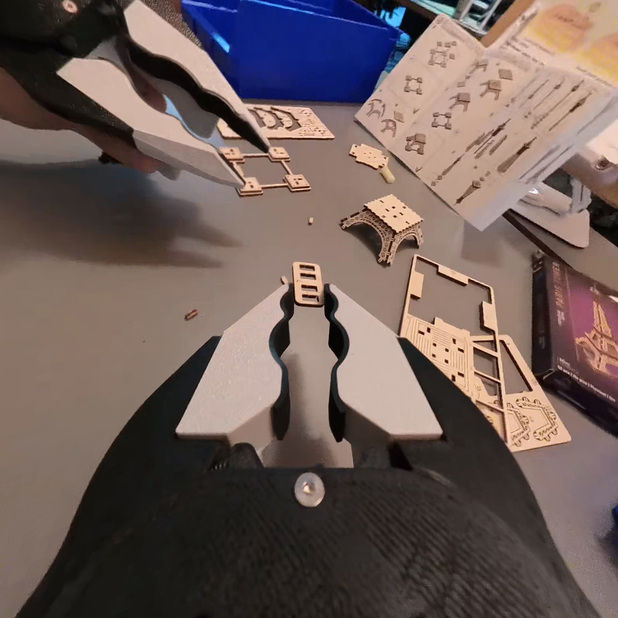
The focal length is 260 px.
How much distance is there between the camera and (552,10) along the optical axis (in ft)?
1.030

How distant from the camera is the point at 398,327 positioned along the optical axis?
0.223 m

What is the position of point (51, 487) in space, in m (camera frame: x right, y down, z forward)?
(-0.122, 0.084, 0.123)

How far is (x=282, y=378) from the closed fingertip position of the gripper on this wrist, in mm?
83

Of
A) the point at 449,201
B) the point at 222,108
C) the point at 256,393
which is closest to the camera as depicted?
the point at 256,393

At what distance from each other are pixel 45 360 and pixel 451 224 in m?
0.405

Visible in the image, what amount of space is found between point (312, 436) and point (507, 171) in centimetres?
37.5

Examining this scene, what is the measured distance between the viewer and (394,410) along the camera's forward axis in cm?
6.8

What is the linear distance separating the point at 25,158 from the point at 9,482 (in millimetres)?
265

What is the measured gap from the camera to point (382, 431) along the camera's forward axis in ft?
0.210

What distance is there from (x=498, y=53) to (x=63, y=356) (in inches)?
21.83

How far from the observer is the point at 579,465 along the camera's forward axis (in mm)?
190

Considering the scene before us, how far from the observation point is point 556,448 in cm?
19.3

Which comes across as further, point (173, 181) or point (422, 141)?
point (422, 141)

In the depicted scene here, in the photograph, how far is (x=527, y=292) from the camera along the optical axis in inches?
11.40

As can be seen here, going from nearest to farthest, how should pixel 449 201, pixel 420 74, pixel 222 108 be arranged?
pixel 222 108, pixel 449 201, pixel 420 74

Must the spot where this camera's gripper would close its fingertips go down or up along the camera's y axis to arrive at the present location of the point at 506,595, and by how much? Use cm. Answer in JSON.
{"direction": "down", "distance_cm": 5.7}

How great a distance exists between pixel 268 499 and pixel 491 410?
210 mm

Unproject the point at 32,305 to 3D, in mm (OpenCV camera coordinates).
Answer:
(-176, -2, 165)

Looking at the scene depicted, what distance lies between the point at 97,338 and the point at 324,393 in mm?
149

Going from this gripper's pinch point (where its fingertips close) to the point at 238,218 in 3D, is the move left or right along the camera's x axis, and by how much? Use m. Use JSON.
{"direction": "left", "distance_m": 0.068}

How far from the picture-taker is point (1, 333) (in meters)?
0.152

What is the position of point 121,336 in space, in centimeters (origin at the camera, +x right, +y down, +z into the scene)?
(-12.1, 1.8, 16.7)

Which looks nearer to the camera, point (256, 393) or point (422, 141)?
point (256, 393)

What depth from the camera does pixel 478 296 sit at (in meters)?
0.268

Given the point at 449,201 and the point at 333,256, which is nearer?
the point at 333,256

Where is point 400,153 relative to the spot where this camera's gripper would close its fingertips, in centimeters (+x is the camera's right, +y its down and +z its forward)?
(13.9, -22.1, 23.9)
